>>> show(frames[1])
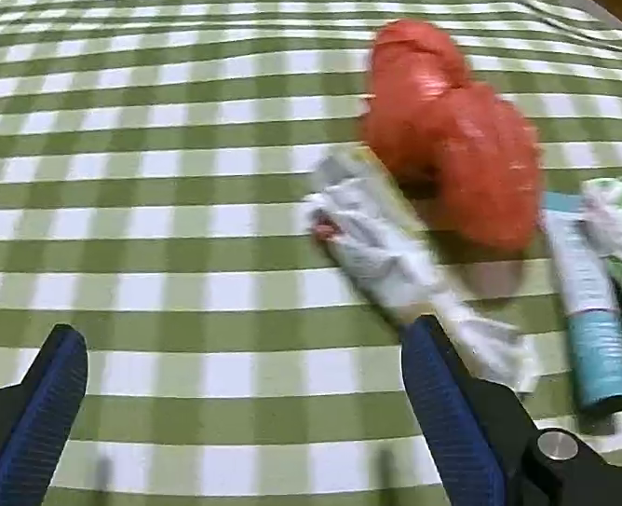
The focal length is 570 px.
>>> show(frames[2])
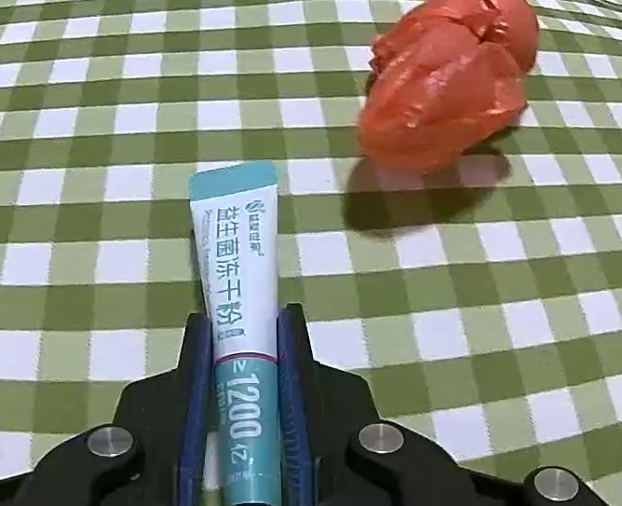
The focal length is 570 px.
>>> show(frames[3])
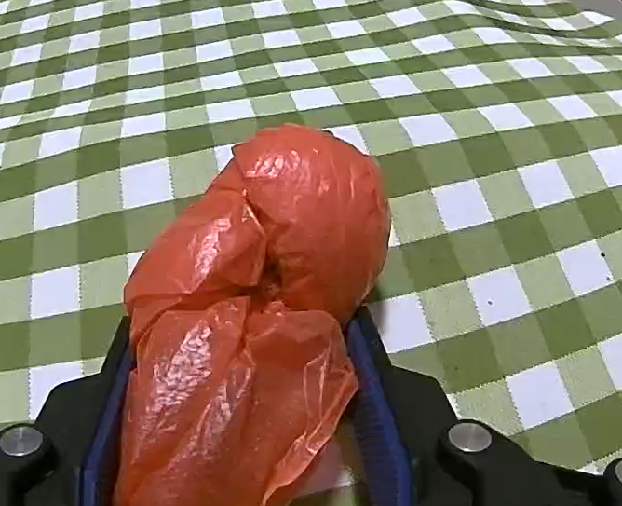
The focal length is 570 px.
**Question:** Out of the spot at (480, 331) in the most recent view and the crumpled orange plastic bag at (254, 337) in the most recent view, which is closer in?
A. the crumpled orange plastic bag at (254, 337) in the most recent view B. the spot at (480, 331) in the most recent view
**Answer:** A.

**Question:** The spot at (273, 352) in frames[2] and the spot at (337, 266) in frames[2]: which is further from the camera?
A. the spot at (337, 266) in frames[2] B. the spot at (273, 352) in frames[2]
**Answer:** A.

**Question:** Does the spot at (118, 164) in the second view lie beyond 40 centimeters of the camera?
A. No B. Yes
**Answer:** A.

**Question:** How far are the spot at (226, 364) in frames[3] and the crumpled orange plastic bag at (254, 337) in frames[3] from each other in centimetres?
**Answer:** 0.7 centimeters

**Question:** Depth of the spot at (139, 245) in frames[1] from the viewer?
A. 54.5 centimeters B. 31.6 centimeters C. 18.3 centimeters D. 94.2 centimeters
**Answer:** C.

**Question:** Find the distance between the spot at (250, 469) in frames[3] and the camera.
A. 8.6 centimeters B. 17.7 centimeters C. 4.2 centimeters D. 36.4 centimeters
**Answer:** A.

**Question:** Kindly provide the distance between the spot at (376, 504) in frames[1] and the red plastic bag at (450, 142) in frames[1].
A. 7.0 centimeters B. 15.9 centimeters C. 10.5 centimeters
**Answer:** C.

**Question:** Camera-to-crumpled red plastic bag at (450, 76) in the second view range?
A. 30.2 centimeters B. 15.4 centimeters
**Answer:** B.

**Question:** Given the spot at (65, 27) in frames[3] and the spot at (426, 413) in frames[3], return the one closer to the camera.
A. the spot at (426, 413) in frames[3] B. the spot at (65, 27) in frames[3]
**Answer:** A.

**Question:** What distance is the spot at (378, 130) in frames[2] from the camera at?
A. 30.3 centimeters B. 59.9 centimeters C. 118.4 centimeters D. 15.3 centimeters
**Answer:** D.

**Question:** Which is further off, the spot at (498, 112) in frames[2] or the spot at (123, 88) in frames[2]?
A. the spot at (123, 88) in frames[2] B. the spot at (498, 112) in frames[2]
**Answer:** A.

